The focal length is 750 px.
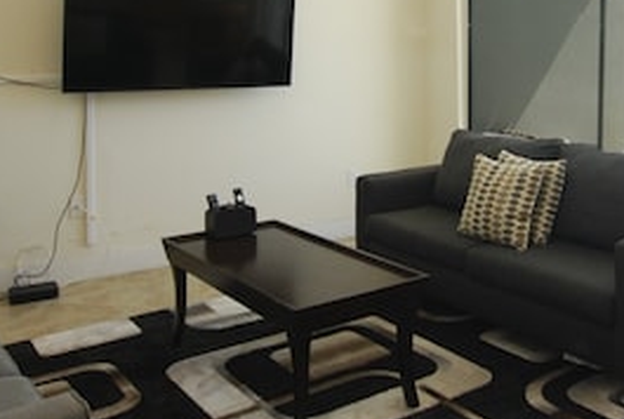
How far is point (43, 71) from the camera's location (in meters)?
4.37

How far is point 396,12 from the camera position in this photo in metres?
5.50

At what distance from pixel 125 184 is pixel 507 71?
2.70m

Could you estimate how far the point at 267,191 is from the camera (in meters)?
5.19

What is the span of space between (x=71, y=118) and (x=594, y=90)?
10.3 feet

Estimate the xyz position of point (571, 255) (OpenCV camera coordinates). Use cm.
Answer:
(114, 20, 325)

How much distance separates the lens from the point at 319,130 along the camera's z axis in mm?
5325

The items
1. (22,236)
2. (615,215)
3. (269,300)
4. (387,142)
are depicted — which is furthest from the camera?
(387,142)

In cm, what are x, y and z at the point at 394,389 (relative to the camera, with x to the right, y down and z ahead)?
(33, 70, 303)

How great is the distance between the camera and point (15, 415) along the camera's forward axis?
1.64 meters

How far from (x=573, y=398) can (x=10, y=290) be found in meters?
2.99

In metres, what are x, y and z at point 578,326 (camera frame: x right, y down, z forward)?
(1.06, 0.46, 2.98)

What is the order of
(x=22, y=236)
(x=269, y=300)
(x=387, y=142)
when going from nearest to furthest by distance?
(x=269, y=300) < (x=22, y=236) < (x=387, y=142)

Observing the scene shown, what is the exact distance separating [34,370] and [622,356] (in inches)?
94.8

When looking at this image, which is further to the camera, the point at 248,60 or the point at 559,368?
the point at 248,60

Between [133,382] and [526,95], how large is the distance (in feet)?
10.7

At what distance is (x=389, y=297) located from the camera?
2.80 metres

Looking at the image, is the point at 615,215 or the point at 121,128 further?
the point at 121,128

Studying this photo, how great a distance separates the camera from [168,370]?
331cm

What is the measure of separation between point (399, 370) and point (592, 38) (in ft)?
8.49

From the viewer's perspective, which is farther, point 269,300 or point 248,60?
point 248,60

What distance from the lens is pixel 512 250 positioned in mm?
3390

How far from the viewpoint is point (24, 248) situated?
176 inches
